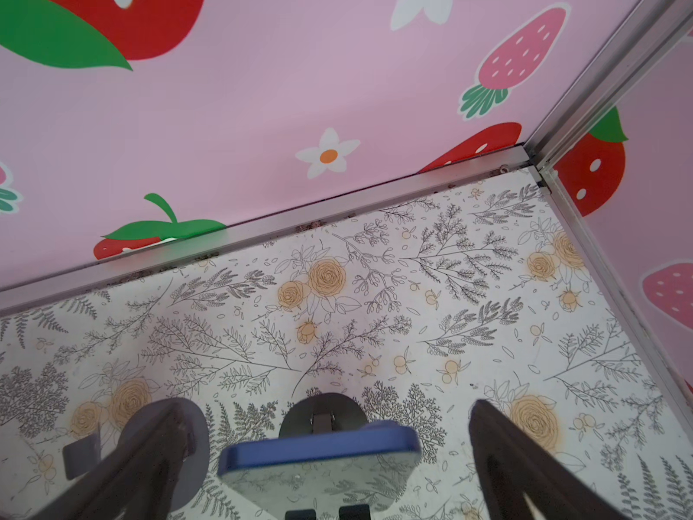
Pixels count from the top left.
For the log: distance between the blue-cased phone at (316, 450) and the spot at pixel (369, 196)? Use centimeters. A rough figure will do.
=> 29 centimeters
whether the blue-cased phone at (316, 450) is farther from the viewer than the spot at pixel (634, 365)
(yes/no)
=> no
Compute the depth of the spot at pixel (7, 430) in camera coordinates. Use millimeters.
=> 252 millimeters
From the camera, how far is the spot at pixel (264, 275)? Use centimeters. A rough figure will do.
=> 30 centimeters
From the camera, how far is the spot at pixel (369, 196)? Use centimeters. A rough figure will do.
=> 35 centimeters
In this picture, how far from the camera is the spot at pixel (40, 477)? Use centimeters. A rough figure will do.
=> 24 centimeters
